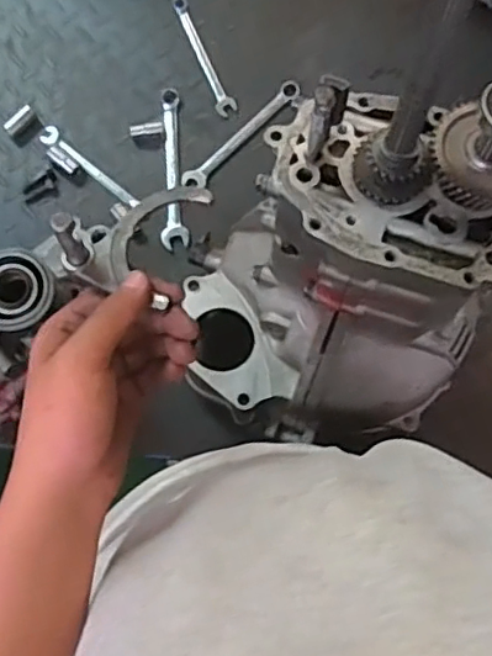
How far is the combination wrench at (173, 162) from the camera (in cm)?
82.3
